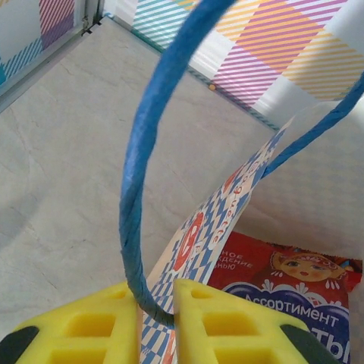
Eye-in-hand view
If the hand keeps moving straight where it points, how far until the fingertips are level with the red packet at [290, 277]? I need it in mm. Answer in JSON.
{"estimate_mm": 143}
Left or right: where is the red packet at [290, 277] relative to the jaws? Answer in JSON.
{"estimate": "right"}
